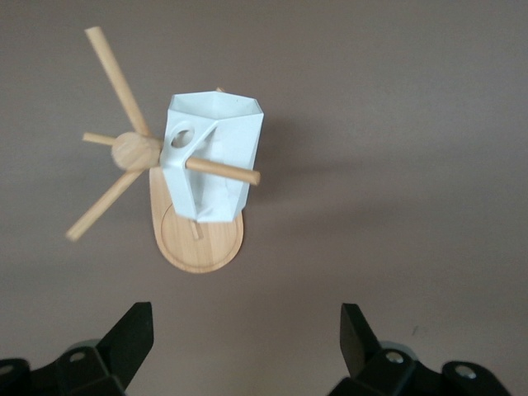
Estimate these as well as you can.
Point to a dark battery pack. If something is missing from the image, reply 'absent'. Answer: absent
In which lateral direction, left or right, does the post near (136, 153) sit relative to the gripper? Tell me briefly. If something is missing from the image, reply 'absent'. Answer: The post near (136, 153) is positioned to the gripper's left.
am I lined up on the cup near (222, 140) to within 5 centimetres
If something is missing from the image, reply 'absent'. Answer: No
